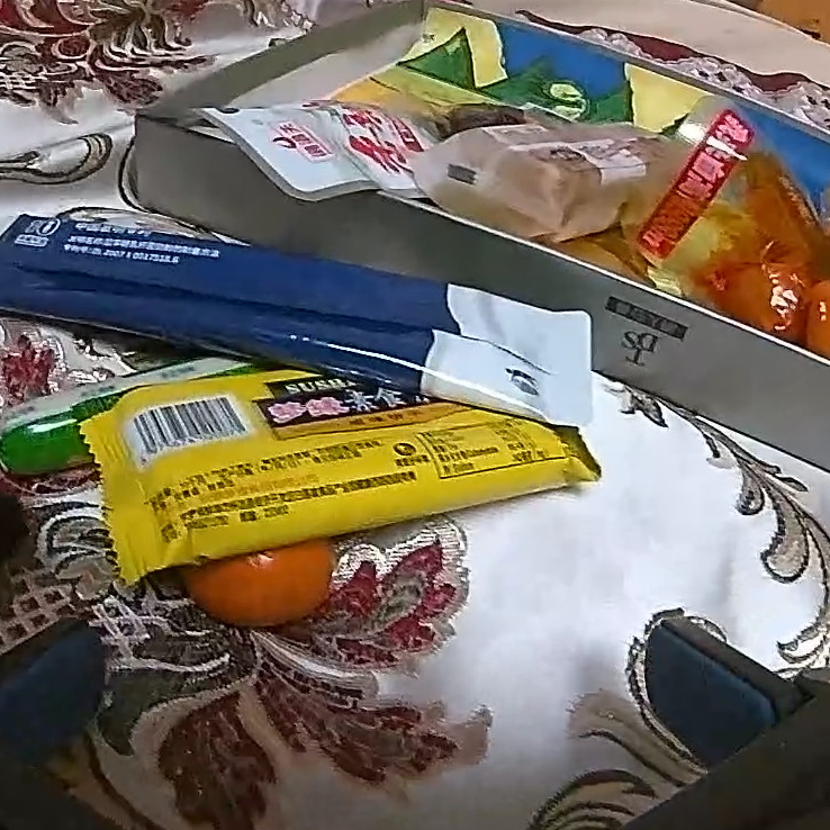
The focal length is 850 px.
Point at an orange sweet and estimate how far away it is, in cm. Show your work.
Location: (264, 583)
Edge pixels: (195, 604), (332, 576)
Size in the image = sqrt((332 - 195)**2 + (604 - 576)**2) = 140 px
Actual size ~ 2.9 cm
Depth = focal length * actual size / size in the image = 850 * 2.9 / 140 = 17.6 cm
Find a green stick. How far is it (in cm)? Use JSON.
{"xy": [51, 436], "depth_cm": 18.2}
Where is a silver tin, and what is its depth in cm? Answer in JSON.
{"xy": [703, 369], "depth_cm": 22.2}
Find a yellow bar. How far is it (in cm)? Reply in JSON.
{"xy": [343, 470], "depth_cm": 16.9}
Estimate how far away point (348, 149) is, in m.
0.248
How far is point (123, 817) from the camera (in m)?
0.129
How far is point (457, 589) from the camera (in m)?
0.185
